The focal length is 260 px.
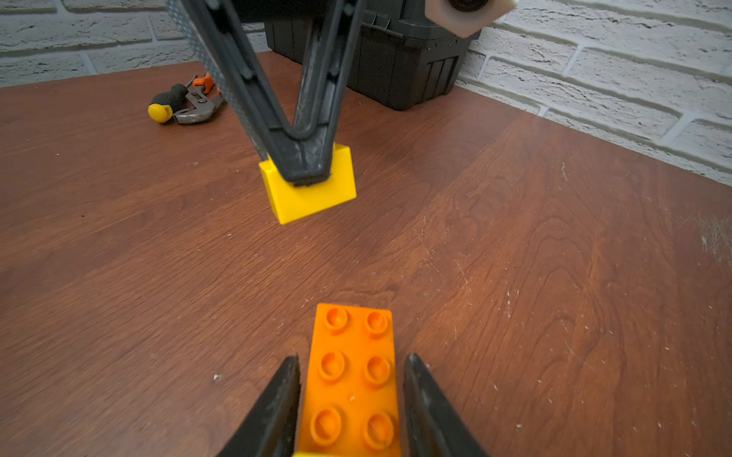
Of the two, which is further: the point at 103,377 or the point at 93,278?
the point at 93,278

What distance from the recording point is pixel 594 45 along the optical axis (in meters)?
0.401

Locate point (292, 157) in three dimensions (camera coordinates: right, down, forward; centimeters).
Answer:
(-2.2, -2.2, 9.1)

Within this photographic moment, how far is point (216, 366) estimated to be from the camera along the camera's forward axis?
143 mm

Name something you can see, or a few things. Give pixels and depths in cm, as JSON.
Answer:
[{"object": "small yellow brick", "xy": [313, 198], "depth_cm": 10.1}, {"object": "table", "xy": [515, 276], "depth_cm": 21.4}]

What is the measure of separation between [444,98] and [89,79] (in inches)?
22.70

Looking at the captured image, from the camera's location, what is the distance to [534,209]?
0.282 metres

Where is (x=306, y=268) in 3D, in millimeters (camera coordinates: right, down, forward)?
(-35, 31, 194)

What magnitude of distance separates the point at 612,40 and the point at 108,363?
2.189 feet

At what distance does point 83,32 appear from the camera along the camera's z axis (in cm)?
42.2

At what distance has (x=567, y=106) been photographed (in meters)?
0.452

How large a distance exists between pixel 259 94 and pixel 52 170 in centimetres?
29.0

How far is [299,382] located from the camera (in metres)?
0.094

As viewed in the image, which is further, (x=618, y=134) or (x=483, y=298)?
(x=618, y=134)

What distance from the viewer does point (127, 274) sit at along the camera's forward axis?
172mm

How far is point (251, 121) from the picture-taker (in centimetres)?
8.2

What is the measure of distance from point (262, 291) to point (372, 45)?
38.1cm

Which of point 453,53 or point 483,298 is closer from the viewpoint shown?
point 483,298
